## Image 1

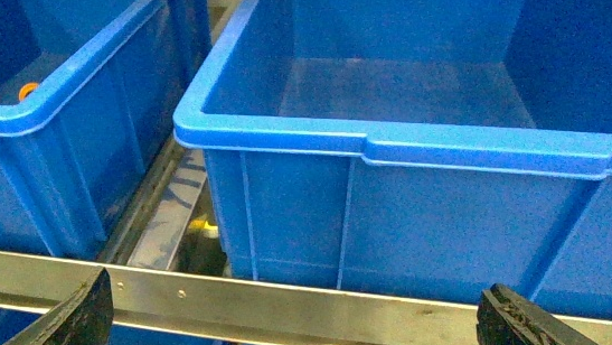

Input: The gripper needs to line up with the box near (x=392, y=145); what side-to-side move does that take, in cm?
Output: 6.4 right
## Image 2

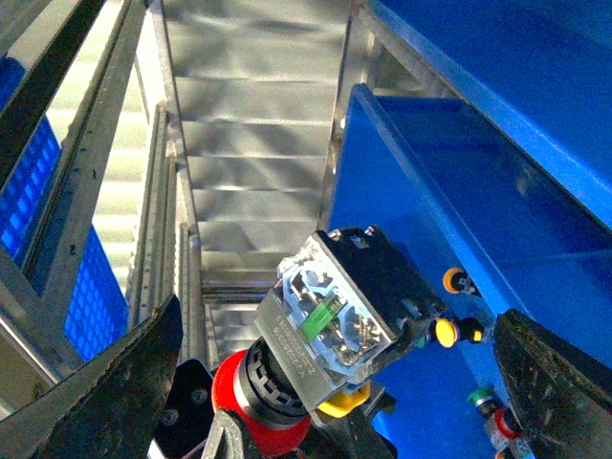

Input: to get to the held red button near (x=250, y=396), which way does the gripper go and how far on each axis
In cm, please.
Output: 3.4 left, 8.7 down, 4.2 forward
